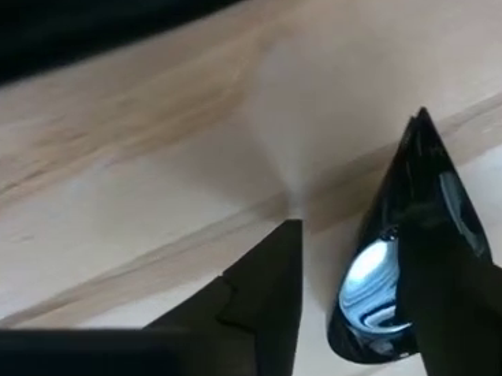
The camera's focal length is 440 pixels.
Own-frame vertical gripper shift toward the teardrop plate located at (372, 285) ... Down.
